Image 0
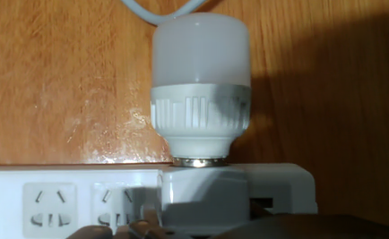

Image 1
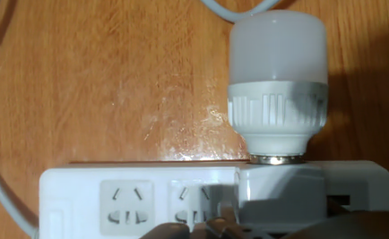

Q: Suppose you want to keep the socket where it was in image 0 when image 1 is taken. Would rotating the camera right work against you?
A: no
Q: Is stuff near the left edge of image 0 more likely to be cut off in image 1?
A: no
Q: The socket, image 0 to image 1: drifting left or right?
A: right
